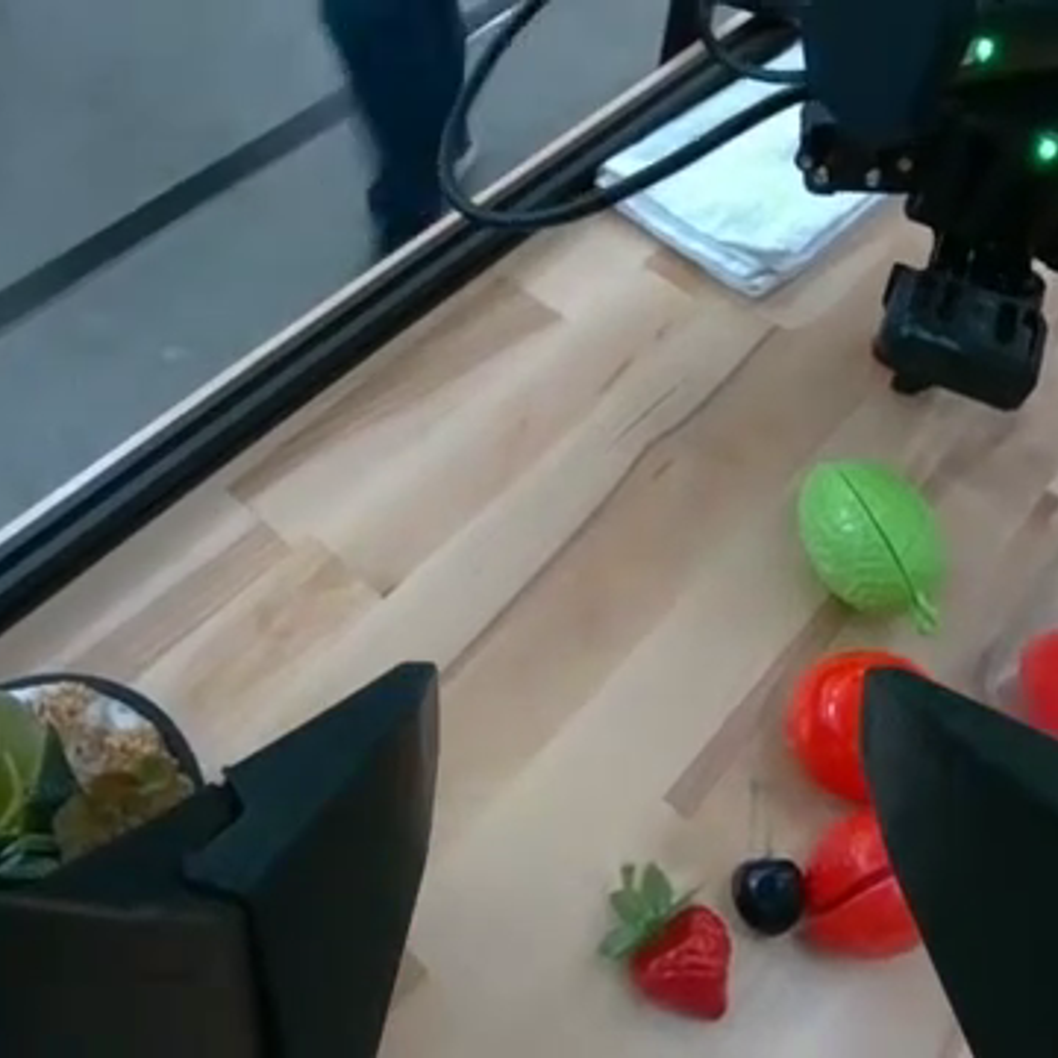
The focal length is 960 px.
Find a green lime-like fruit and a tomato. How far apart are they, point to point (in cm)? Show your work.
Green lime-like fruit: pixel (868, 524), depth: about 35.3 cm
Tomato: pixel (830, 695), depth: about 32.3 cm
Offset across the image: about 6.3 cm
Depth offset = 35.3 - 32.3 = 3.0 cm
Total distance = sqrt(offset across the image^2 + depth offset^2) = sqrt(6.3^2 + 3.0^2) = 7.0 cm
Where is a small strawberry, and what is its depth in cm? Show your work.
Location: (665, 941)
Edge pixels: (612, 901), (724, 988)
Apparent size = sqrt((724 - 612)^2 + (988 - 901)^2) = 142 px
Physical size: about 4.3 cm
Depth = focal length * physical size / apparent size = 960 * 4.3 / 142 = 29.1 cm
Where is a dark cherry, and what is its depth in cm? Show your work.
Location: (771, 883)
Edge pixels: (768, 859), (768, 936)
Apparent size = 936 - 859 = 77 px
Physical size: about 2.4 cm
Depth = focal length * physical size / apparent size = 960 * 2.4 / 77 = 29.9 cm
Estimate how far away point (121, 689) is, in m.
0.294
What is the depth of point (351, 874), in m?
0.074
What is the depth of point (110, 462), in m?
0.389
